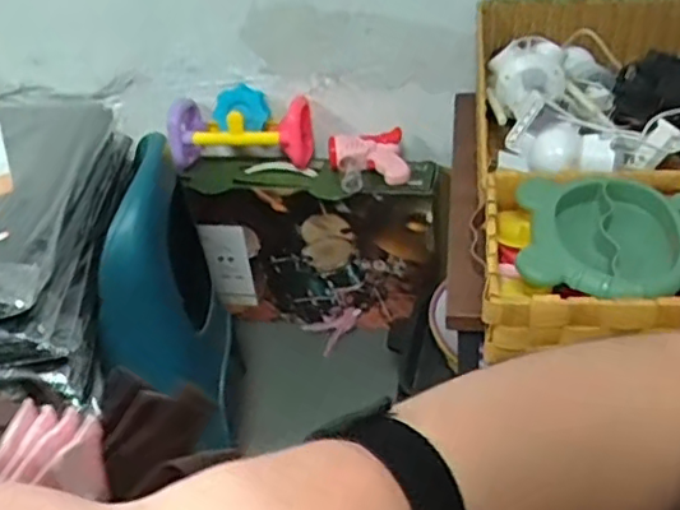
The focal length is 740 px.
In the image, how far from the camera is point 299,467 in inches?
8.54

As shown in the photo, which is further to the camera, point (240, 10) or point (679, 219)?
point (240, 10)

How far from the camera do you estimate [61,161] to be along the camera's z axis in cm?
97.9

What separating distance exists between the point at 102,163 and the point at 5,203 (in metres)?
0.17

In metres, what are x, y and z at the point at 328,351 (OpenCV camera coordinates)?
(-0.022, 0.187, 1.436)

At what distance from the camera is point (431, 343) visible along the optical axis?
125.5 cm

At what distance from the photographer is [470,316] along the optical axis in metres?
0.82

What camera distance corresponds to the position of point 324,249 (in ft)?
4.61

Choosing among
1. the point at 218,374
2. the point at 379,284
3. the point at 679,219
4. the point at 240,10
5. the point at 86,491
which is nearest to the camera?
the point at 86,491

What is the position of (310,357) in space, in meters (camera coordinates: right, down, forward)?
(-0.057, 0.199, 1.431)

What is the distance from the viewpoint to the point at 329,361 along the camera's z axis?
4.671ft

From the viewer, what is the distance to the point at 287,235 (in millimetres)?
1402

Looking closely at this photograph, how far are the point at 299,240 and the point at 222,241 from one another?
15.4 centimetres

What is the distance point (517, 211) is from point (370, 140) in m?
0.55

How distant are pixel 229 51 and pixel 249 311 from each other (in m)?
0.53

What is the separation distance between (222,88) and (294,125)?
202 mm

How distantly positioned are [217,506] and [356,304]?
4.216ft

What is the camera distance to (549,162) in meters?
0.99

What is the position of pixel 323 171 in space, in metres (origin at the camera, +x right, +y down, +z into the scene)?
(-0.031, -0.155, 1.366)

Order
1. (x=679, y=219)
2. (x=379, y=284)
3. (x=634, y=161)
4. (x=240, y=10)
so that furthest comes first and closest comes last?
(x=379, y=284) > (x=240, y=10) > (x=634, y=161) > (x=679, y=219)

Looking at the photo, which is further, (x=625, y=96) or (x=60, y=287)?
(x=625, y=96)

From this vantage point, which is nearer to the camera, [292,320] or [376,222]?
[376,222]

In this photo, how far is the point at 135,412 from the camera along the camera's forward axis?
295 millimetres
